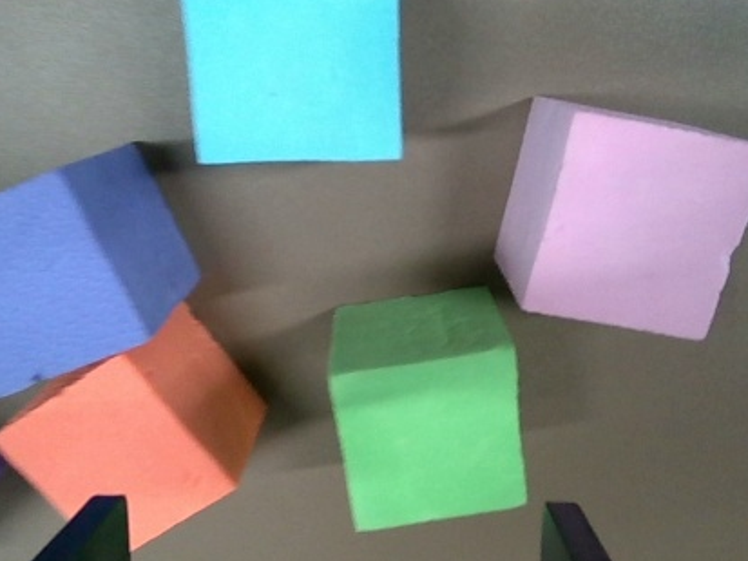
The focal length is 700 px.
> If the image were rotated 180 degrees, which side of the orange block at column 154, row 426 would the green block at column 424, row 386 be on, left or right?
left
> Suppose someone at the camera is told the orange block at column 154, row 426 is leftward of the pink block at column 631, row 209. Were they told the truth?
yes
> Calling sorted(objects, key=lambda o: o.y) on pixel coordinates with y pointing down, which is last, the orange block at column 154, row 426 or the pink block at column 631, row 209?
the orange block
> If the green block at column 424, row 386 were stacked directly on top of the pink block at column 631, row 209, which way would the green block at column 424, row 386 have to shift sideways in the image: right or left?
right
